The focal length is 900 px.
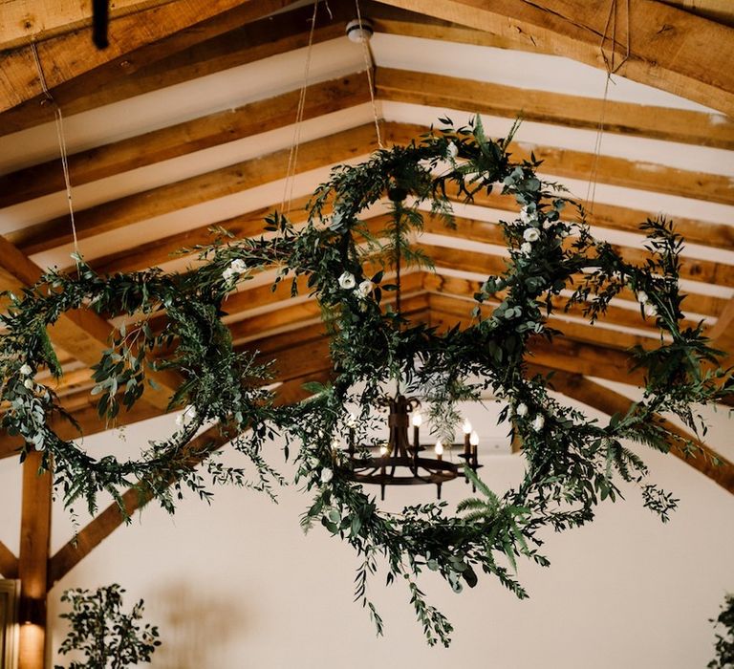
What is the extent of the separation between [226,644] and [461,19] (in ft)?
19.7

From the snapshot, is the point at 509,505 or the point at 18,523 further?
the point at 18,523

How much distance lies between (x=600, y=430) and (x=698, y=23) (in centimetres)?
126

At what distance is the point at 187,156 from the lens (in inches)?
180

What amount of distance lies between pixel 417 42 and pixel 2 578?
5.84 metres

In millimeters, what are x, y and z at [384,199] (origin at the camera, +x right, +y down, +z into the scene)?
(118, -902, 6027)

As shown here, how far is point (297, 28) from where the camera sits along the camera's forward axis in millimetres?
3836

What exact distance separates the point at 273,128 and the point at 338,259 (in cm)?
233

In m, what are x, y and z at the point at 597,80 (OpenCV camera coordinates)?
(0.98, -1.08, 3.84)

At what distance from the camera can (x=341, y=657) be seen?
288 inches

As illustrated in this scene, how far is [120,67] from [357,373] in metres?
1.61

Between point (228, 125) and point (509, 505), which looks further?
point (228, 125)

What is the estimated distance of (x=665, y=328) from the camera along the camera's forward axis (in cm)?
226

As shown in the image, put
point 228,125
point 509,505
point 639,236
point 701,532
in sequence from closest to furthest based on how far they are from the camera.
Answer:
point 509,505
point 228,125
point 639,236
point 701,532

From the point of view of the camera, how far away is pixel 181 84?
3.97 meters

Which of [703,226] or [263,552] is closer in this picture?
[703,226]

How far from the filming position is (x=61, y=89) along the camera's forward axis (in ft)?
10.1

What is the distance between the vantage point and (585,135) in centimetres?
434

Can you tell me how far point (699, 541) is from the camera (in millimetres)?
7055

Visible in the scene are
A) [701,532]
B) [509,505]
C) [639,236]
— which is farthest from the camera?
[701,532]

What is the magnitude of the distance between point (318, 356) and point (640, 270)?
545 centimetres

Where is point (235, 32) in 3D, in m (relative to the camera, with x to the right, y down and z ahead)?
(-0.55, -1.26, 3.78)

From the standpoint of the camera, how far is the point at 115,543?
7.66m
